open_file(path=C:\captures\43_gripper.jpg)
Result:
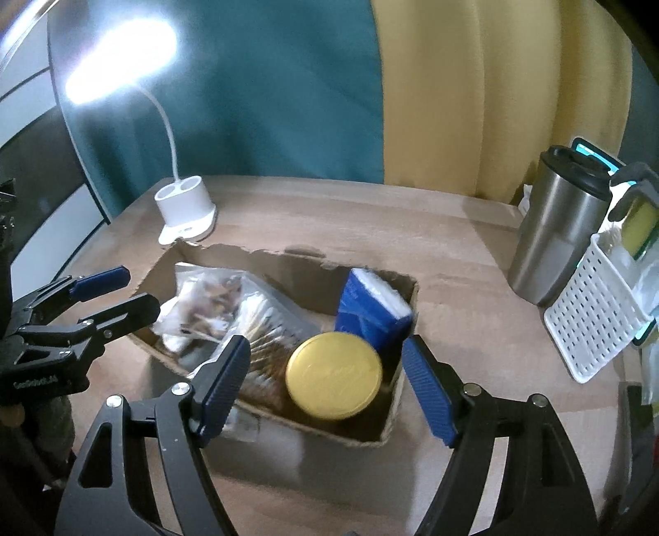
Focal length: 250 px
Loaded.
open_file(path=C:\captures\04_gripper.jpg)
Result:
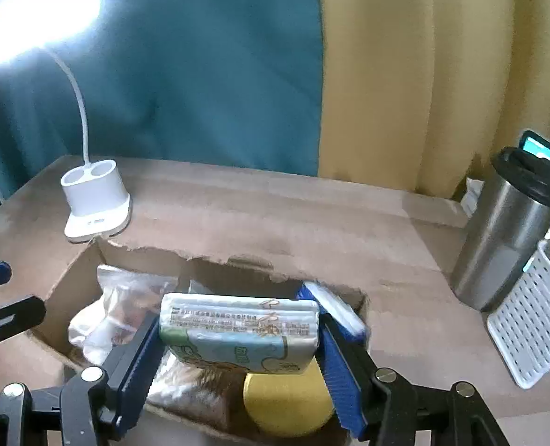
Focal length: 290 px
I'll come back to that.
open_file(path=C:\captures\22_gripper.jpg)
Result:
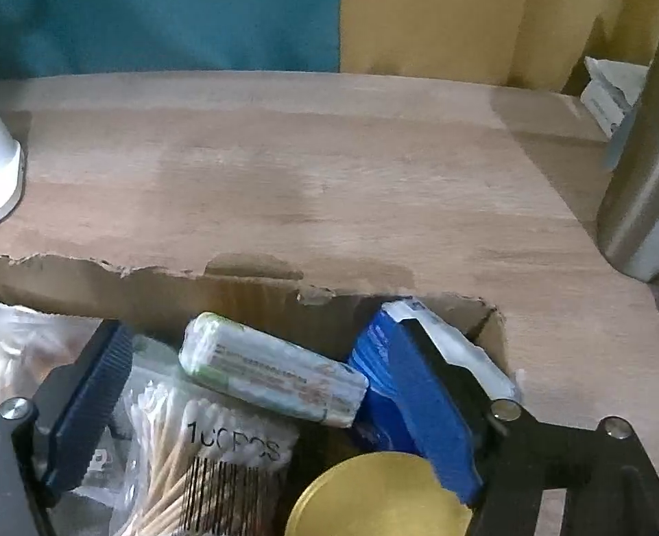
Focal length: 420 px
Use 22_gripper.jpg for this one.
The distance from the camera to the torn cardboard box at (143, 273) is 6 inches.
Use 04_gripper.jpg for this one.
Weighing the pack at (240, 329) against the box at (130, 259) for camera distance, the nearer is the pack.
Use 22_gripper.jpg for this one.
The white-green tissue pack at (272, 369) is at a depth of 5 inches.
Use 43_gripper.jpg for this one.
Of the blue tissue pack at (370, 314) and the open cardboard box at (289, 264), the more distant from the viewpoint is the open cardboard box.
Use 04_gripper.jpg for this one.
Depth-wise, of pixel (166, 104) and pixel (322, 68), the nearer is pixel (322, 68).
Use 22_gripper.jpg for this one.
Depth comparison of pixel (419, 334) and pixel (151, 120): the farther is pixel (151, 120).
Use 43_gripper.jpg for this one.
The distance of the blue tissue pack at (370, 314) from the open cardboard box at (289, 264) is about 3 inches.
